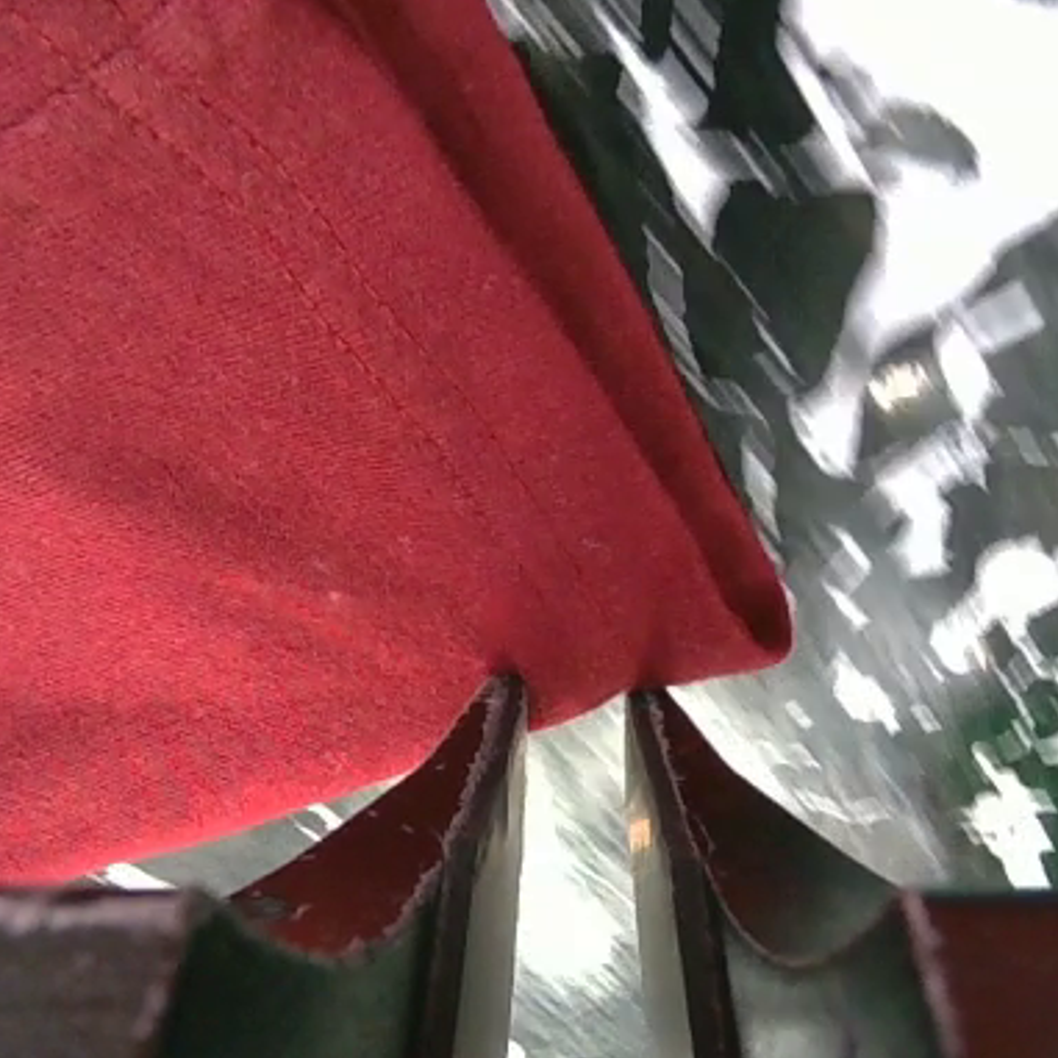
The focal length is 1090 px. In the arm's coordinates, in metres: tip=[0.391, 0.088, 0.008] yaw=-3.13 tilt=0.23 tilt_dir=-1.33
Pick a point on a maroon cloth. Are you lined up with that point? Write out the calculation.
Maroon cloth: pixel (181, 392)
Where the gripper would land: (573, 706)
Error right in the picture: about -0.041 m
Error up in the picture: about 0.050 m
Picture right, in the arm's axes = (cos(yaw), sin(yaw)) = (cos(-3.13), sin(-3.13)) = (-1.000, -0.012)
Picture up, in the arm's axes = (-sin(yaw), cos(yaw)) = (0.012, -1.000)
Move = error right * picture right + error up * picture up = -0.041 * (-1.000, -0.012) + 0.050 * (0.012, -1.000) = (0.042, -0.050) m
New position = tip + move = (0.391, 0.088) + (0.042, -0.050) = (0.433, 0.038) m
Distance to move = sqrt(0.042^2 + (-0.050)^2) = 0.065 m
Lined up (within 0.02 m)? 0.065 >= 0.02, so no
